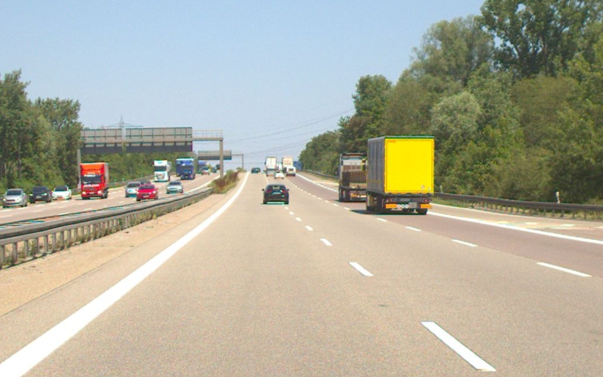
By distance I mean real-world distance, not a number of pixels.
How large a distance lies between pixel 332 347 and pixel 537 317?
17.2ft

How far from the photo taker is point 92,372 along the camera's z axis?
16639 mm

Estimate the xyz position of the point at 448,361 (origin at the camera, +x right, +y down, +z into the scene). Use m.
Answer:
(1.29, 1.50, 17.70)

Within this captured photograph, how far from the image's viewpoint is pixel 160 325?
2194 cm

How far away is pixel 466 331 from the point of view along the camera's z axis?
2155 cm

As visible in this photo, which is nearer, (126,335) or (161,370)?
(161,370)

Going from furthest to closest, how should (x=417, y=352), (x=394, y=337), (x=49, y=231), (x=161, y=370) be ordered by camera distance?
1. (x=49, y=231)
2. (x=394, y=337)
3. (x=417, y=352)
4. (x=161, y=370)

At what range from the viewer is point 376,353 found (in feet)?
60.3

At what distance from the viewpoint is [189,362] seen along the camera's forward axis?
57.6 feet

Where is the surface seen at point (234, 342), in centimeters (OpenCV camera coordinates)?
(-66, 150, 1986)

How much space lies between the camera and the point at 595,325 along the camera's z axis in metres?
22.4

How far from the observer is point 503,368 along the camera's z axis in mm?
17048

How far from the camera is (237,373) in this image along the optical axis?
54.5ft

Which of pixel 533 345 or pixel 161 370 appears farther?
pixel 533 345

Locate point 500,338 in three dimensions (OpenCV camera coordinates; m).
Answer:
(1.99, 1.49, 20.26)

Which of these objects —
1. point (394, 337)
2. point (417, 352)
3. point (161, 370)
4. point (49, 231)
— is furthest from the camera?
point (49, 231)

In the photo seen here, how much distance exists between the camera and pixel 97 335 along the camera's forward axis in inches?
817

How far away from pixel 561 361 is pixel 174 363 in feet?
11.2

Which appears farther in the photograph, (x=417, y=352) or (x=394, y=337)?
(x=394, y=337)

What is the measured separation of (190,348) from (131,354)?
1.02 meters

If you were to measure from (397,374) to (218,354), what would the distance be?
88.5 inches

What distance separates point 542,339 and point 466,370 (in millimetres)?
3544

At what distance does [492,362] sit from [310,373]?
197 centimetres
